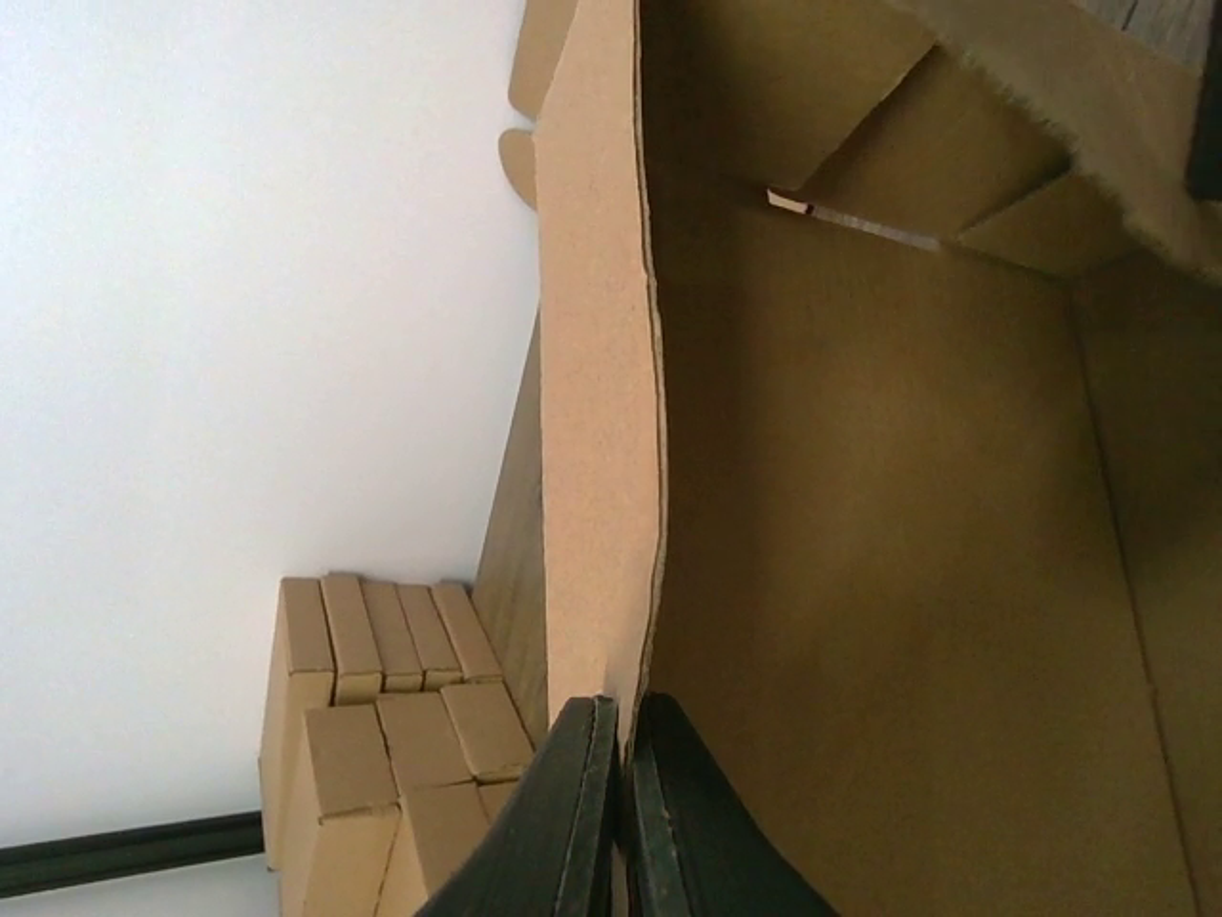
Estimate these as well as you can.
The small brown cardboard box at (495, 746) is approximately 5.1 centimeters in width.
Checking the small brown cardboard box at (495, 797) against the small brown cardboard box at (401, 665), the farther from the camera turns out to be the small brown cardboard box at (401, 665).
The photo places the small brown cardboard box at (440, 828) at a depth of 47.6 centimeters.
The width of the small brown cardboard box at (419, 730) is 4.7 centimeters.
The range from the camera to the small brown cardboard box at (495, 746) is 55.2 centimeters.
